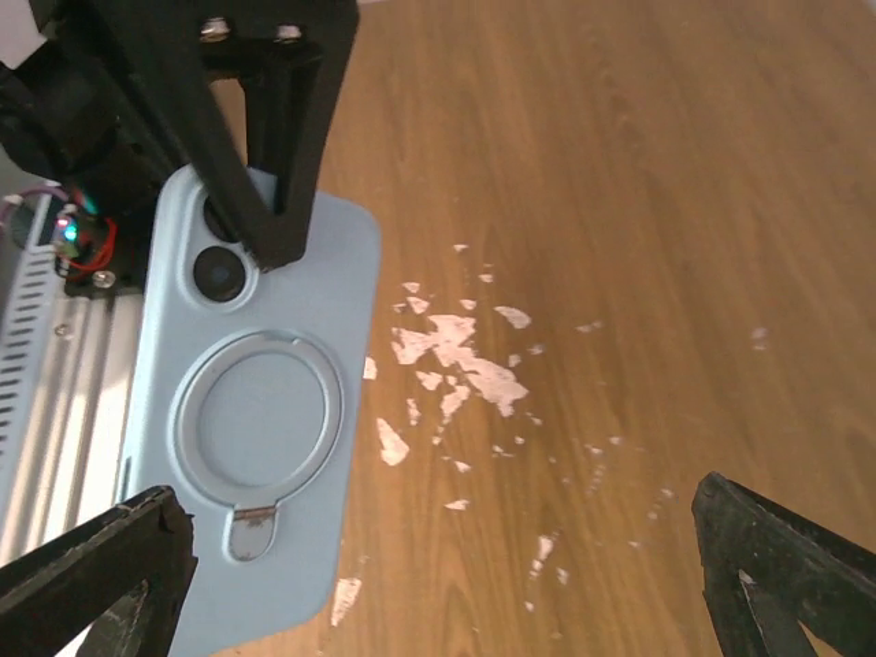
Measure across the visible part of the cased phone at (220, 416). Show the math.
Physical span ≈ 7.3 cm
Edges: (130, 404), (354, 435)
Apparent span = √((354 - 130)² + (435 - 404)²) = 226 px
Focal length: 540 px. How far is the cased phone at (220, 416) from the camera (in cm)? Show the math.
Distance from the camera = focal length · physical span / apparent span = 540 · 7.3 / 226 = 17.4 cm
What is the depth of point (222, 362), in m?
0.156
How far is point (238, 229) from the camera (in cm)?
15.1
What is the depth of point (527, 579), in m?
0.320
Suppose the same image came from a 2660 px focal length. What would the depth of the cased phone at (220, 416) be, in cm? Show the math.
Distance from the camera = focal length · physical span / apparent span = 2660 · 7.3 / 226 = 85.9 cm
